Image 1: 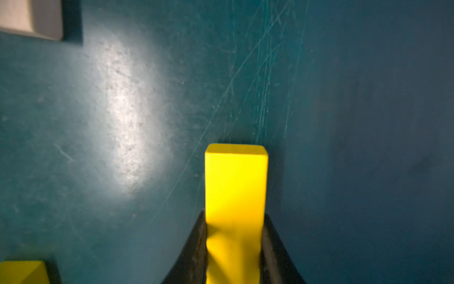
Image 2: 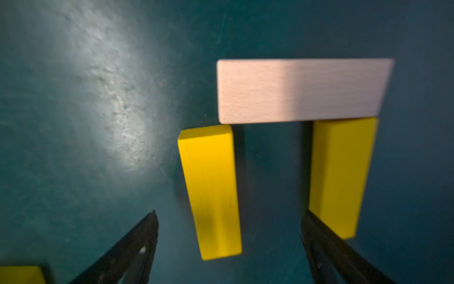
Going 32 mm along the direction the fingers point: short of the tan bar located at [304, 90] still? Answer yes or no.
no
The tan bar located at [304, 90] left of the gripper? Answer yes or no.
no
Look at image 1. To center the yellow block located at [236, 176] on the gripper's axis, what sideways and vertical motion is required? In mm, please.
Move 4 mm right and 37 mm up to align with the yellow block located at [236, 176].
